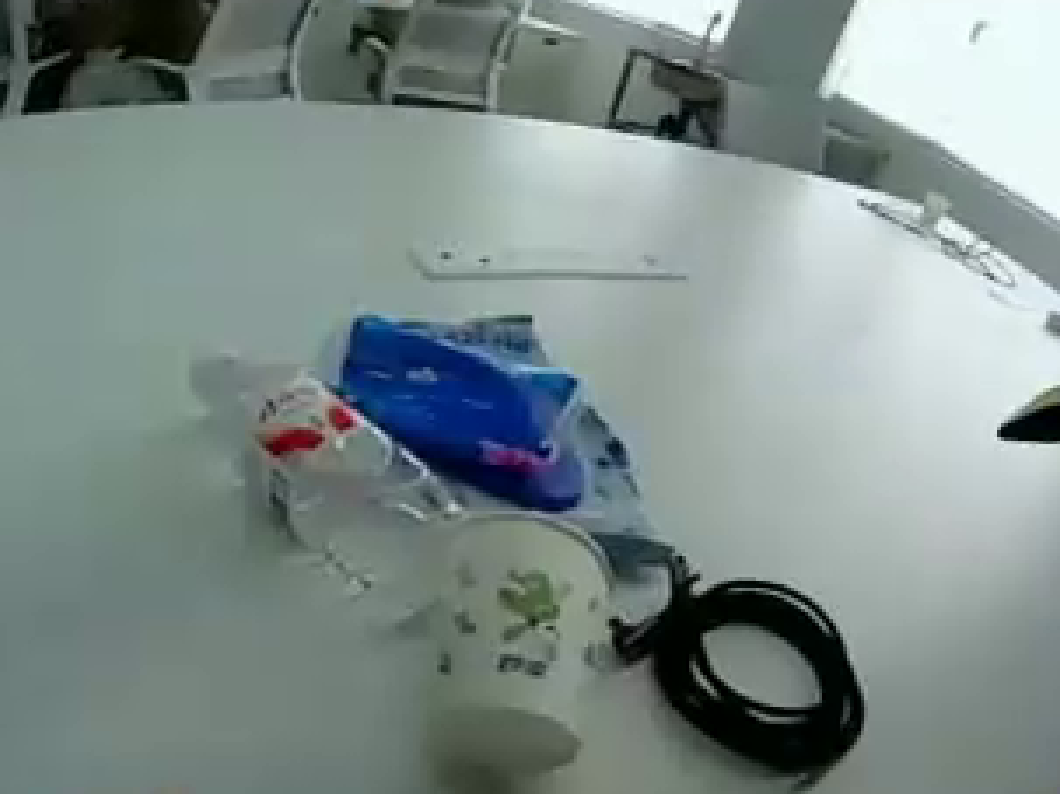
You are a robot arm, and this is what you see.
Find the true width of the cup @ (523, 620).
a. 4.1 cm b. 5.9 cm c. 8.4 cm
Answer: b
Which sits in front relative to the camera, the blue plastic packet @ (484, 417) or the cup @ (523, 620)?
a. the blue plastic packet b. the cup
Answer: b
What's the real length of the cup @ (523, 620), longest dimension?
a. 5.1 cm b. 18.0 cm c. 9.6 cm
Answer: c
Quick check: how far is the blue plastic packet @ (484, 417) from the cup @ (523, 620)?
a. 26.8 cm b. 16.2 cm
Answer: b
